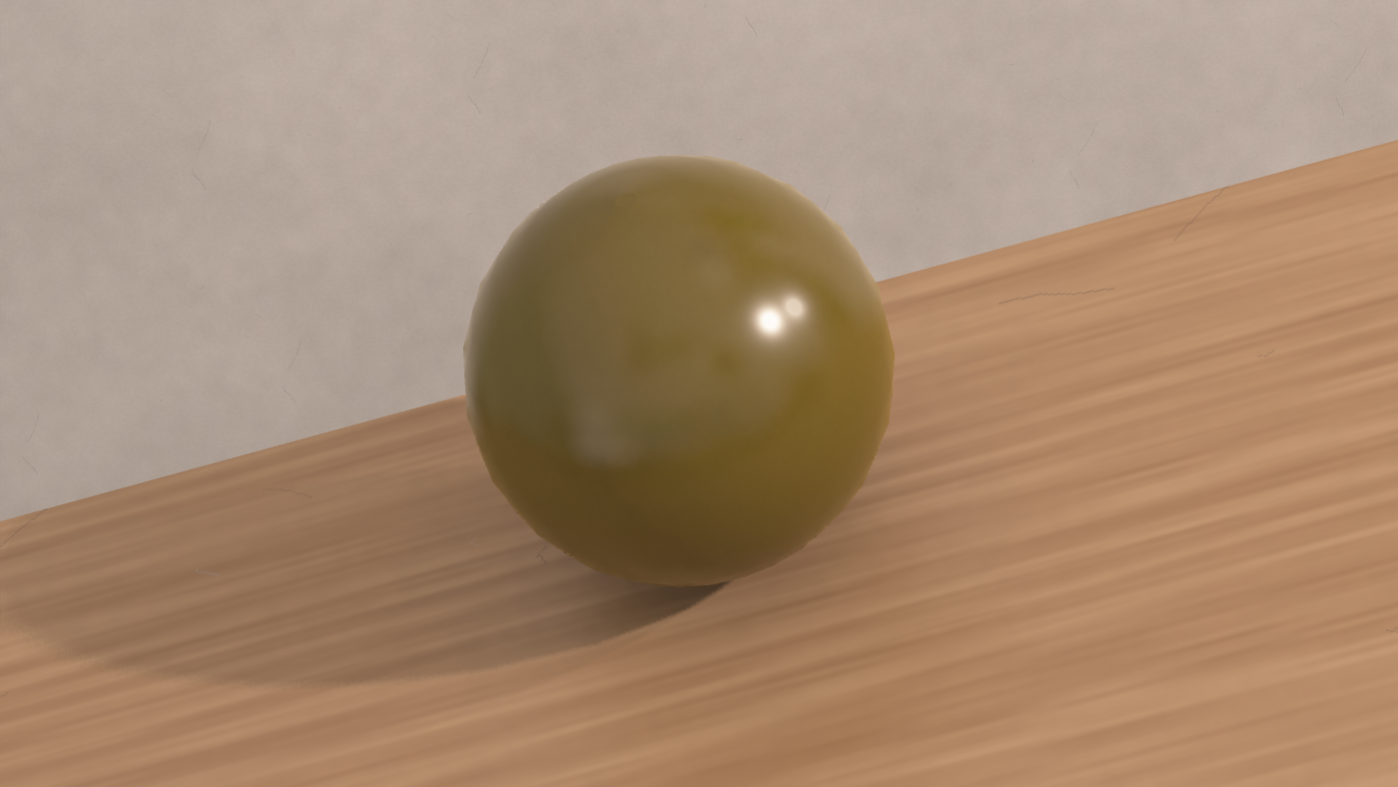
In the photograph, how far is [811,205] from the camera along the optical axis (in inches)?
15.21

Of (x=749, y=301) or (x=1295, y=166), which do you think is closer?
(x=749, y=301)

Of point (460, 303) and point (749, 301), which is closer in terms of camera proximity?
point (749, 301)

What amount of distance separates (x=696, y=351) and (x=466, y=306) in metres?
0.40

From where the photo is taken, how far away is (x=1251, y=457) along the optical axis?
397 mm

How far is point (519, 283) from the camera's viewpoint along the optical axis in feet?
1.24

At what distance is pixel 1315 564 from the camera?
38.0cm

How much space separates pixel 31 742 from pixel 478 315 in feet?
0.30

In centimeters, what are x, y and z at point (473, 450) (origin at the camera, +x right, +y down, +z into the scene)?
(-3.3, 0.8, 43.7)

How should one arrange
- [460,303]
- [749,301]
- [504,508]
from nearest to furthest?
[749,301] < [504,508] < [460,303]

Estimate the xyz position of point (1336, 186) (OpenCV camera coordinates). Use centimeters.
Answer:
(9.3, -3.0, 43.7)

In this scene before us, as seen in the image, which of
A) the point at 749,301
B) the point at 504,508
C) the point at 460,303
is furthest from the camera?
the point at 460,303

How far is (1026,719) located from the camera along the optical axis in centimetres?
37.1

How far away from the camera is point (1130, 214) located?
0.44 m

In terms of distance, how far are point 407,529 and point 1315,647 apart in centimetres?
13.2

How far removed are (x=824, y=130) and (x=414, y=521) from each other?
331 millimetres

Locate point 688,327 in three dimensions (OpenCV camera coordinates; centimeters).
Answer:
(-0.1, -0.8, 36.5)

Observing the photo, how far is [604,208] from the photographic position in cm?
37.6

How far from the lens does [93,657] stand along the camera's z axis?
1.382 feet

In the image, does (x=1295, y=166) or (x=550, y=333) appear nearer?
(x=550, y=333)

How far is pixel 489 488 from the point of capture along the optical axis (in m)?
0.43

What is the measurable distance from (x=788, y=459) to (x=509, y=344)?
38mm

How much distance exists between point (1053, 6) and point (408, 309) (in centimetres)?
17.8
